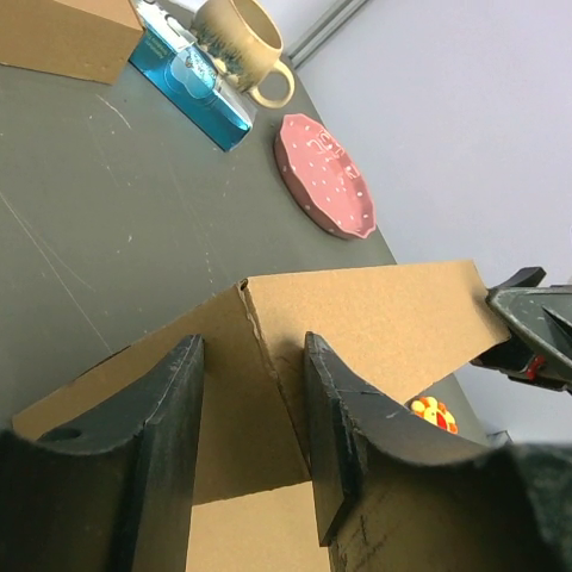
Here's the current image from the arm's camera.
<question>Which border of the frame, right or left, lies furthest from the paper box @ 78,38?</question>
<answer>right</answer>
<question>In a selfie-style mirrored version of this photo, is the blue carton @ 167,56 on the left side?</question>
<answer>no</answer>
